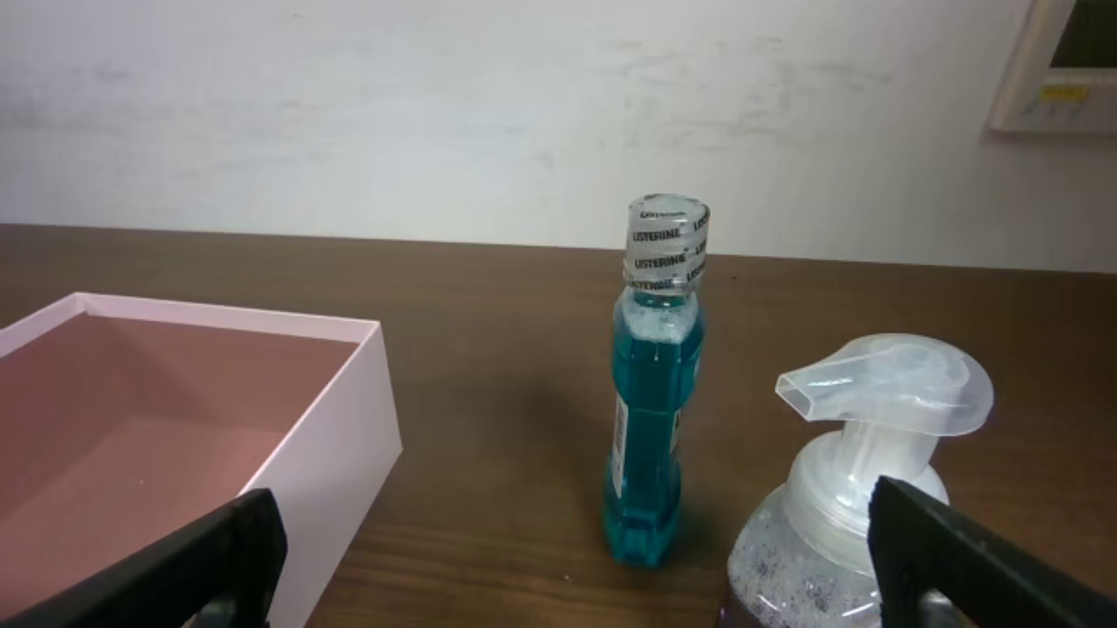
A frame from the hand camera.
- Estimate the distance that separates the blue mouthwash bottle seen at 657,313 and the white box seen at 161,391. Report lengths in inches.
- I'd say 12.9 in.
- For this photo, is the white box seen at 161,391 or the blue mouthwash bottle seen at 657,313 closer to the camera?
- The blue mouthwash bottle.
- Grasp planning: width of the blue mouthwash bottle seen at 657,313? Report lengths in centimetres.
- Around 3.1 cm across.
